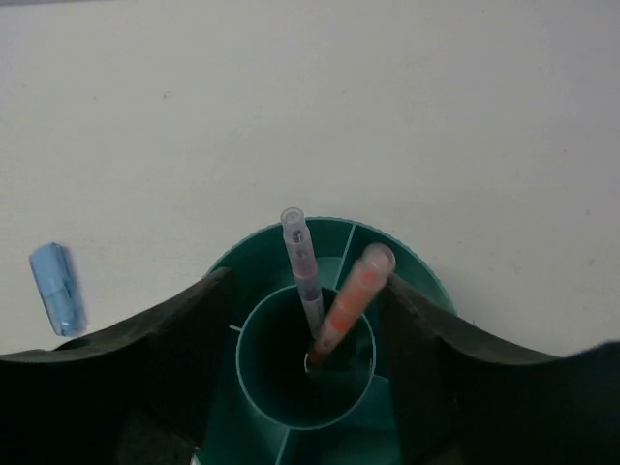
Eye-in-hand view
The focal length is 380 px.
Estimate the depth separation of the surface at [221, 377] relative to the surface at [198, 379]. 12.5 centimetres
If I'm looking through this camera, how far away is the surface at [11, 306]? 32.3 centimetres
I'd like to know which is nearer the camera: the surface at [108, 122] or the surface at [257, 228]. the surface at [257, 228]
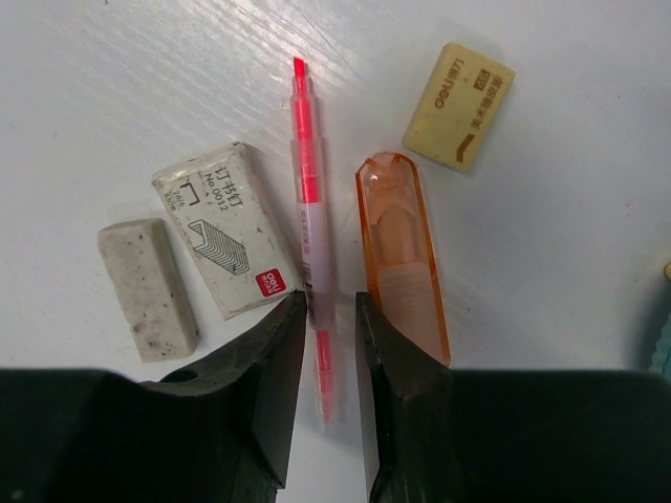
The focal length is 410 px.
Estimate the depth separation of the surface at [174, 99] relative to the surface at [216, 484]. 7.1 centimetres
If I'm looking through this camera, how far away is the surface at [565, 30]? 12.4 centimetres
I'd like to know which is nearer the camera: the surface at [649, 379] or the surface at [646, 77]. the surface at [649, 379]
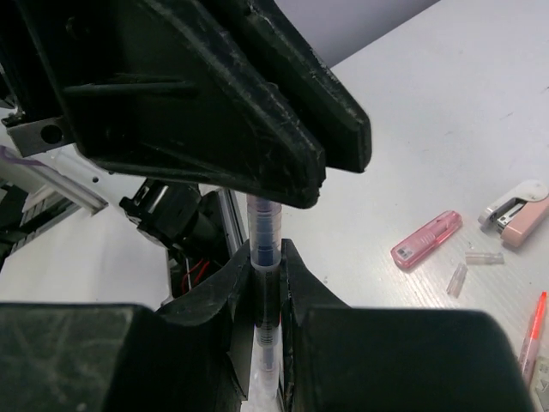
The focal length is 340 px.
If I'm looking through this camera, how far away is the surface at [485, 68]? 46.7 centimetres
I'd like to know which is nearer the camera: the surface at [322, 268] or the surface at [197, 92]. the surface at [197, 92]
